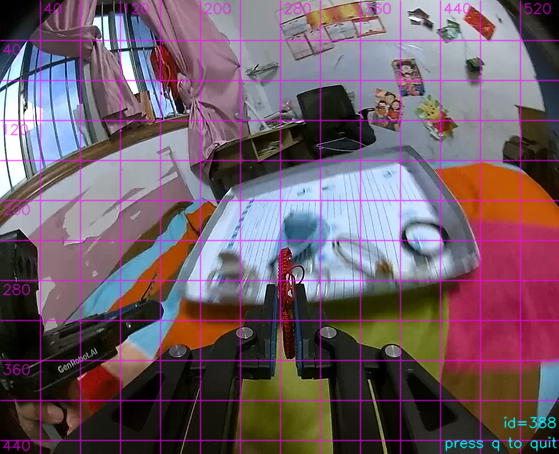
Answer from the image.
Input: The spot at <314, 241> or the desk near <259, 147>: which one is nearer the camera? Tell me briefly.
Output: The spot at <314, 241>, by the look of it.
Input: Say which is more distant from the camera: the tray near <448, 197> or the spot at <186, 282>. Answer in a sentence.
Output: The spot at <186, 282> is the farther one.
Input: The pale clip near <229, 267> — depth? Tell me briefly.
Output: 24.1 centimetres.
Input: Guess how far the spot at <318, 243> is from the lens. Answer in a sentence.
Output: That's 24.0 centimetres.
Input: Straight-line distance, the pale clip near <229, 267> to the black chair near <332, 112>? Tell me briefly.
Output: Straight line: 173.3 centimetres.
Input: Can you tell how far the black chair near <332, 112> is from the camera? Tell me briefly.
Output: About 152.7 centimetres.
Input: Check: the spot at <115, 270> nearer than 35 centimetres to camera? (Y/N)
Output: N
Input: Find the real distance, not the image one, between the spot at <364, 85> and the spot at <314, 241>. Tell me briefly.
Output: ~194.1 centimetres
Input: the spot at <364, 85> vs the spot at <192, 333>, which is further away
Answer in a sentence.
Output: My answer is the spot at <364, 85>.
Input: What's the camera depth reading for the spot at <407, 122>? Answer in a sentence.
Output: Its depth is about 146.7 centimetres.
